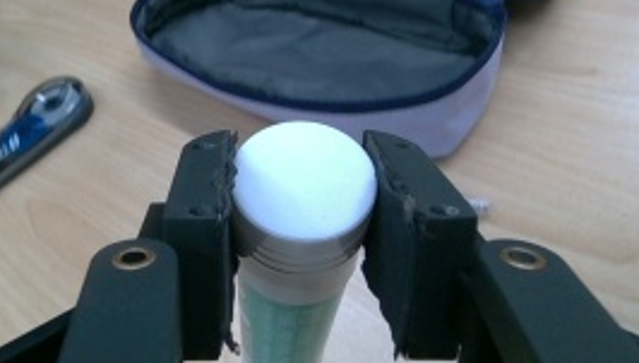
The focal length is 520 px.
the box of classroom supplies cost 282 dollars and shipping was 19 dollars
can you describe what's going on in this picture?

a black two-fingered gripper is holding a tube with a white cap and a green body above a light wood surface. behind it there's an open pouch with a dark grey lining and a pale purple outside. off to the left is a dark and blue object with a rounded end.

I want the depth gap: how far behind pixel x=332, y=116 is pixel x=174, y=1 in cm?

10.3 centimetres

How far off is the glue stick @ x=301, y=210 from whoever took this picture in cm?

8.8 centimetres

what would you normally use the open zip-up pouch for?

holding pens and other small stuff

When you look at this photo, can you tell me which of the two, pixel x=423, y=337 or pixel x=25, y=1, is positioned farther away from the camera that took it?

Pixel x=25, y=1

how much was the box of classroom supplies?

282 dollars

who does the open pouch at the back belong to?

can't tell from the photo

